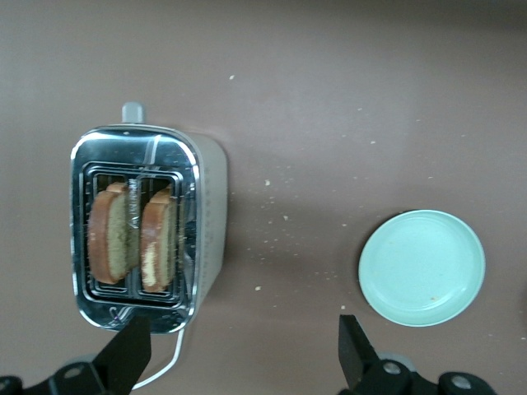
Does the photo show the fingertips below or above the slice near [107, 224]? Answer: Below
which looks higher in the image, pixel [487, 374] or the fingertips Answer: The fingertips
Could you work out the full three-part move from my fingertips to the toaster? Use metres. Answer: Left: 0.118 m, up: 0.093 m and forward: 0.193 m
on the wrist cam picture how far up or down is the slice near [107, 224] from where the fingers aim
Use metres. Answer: Up: 0.025 m
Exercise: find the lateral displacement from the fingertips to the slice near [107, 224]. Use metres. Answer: Left: 0.149 m
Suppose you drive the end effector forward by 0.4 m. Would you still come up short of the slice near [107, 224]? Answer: No
